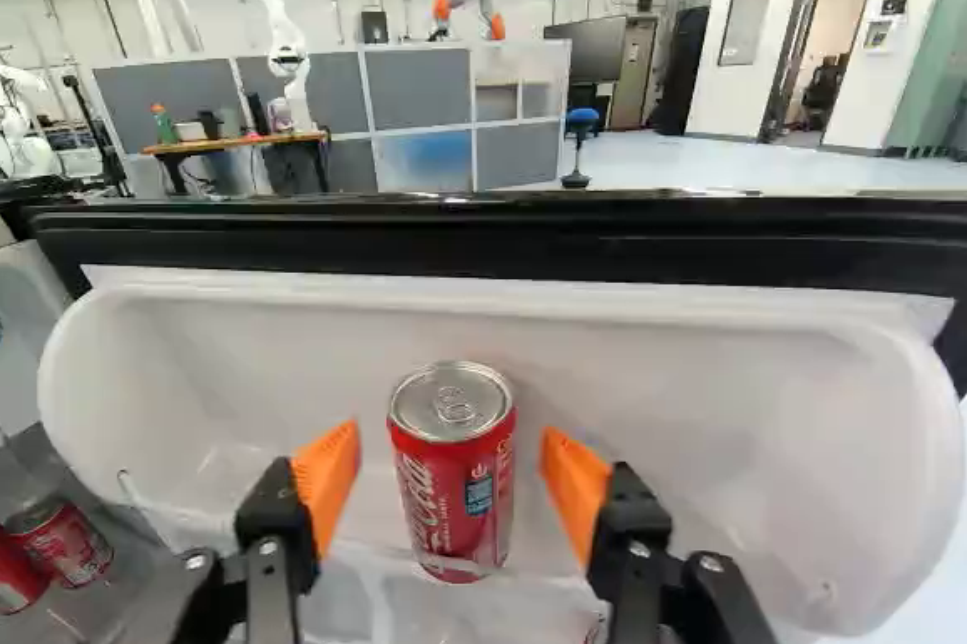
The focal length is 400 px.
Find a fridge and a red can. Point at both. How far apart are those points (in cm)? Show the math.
Fridge: at (767, 353), depth ≈ 15.7 cm
Red can: at (49, 529), depth ≈ 39.9 cm
Difference across the image ≈ 57.1 cm
Depth difference = 39.9 − 15.7 = 24.2 cm
Straight-line distance = √(difference across the image² + depth difference²) = √(57.1² + 24.2²) = 62.0 cm
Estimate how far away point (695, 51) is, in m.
6.87
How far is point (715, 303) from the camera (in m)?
0.15
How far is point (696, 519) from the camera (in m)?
0.21
